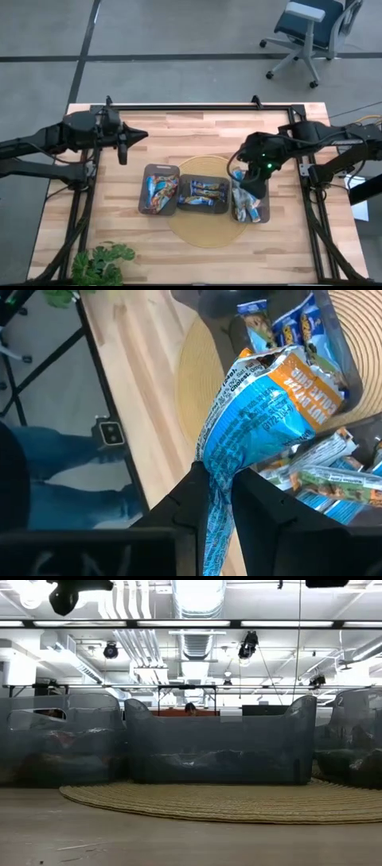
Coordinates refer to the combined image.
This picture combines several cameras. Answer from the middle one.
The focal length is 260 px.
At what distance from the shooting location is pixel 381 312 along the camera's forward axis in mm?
295

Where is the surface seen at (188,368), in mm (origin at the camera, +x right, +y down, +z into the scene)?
(-4, -106, 424)

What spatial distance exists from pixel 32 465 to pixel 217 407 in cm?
91.7

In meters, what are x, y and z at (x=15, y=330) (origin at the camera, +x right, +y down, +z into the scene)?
(-1.476, -0.861, 2.203)

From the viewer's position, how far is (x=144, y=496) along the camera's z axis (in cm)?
47.6

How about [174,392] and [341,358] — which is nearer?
[341,358]

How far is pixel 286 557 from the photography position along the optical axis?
2.25 inches

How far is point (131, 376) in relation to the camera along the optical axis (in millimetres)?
485

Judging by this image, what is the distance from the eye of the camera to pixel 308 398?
0.266ft

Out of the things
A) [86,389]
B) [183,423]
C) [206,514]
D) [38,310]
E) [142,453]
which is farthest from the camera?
[38,310]

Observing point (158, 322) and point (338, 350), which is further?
point (158, 322)

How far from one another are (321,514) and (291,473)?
0.26 metres

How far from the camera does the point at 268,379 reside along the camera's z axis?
79mm

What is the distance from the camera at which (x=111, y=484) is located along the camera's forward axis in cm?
158.2

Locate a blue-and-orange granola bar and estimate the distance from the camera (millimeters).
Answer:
(266, 416), 81 millimeters

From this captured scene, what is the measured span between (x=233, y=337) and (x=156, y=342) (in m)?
0.15

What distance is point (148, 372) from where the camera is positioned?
466 millimetres

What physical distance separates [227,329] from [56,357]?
1937 mm
